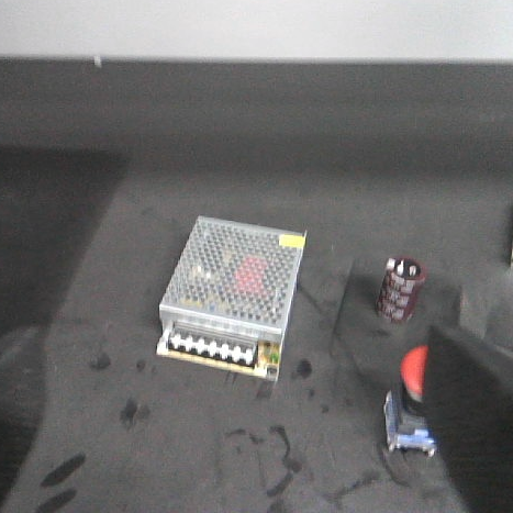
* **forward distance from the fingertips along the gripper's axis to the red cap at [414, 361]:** 18.0 cm
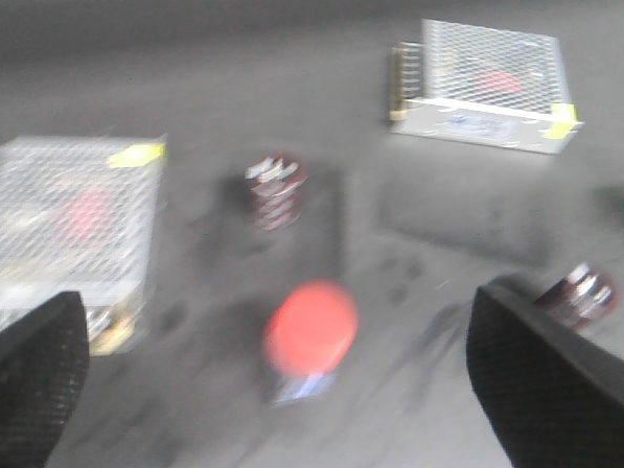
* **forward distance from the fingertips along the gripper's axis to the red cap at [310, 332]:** 11.0 cm
